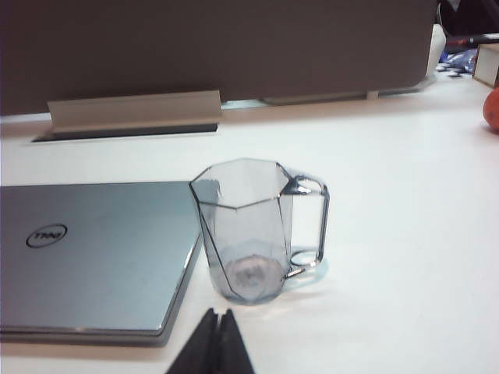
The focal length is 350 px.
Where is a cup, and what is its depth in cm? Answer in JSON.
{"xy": [245, 231], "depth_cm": 26.1}
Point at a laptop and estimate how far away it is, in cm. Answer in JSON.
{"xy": [94, 254], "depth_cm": 34.4}
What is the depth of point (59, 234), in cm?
37.8
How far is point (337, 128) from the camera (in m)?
0.632
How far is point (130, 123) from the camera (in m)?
0.756
